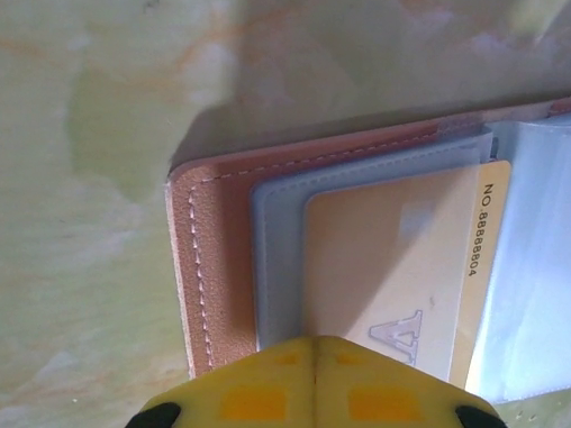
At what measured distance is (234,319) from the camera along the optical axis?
8.6 centimetres

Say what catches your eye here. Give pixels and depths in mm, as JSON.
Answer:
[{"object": "tan credit card", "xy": [400, 262], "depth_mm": 96}, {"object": "brown card holder", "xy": [215, 251], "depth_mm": 79}]

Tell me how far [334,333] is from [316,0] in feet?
0.22

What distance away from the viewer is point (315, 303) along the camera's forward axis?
9.1 centimetres

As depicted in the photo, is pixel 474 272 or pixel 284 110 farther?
pixel 474 272

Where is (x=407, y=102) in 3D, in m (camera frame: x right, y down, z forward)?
(0.026, -0.024, 0.092)

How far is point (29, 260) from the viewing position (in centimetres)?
6.7

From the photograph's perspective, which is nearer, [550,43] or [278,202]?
[278,202]

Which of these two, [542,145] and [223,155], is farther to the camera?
[542,145]

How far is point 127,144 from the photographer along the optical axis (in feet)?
0.22

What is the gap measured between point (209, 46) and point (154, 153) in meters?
0.02

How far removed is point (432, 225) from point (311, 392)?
4.7cm

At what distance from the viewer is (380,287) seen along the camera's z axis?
3.80 inches

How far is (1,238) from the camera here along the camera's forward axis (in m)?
0.06

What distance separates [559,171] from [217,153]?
0.292ft

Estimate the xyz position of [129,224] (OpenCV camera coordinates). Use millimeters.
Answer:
(-25, 2, 72)

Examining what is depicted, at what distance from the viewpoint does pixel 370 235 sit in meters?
0.09

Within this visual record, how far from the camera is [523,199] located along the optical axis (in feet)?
0.36
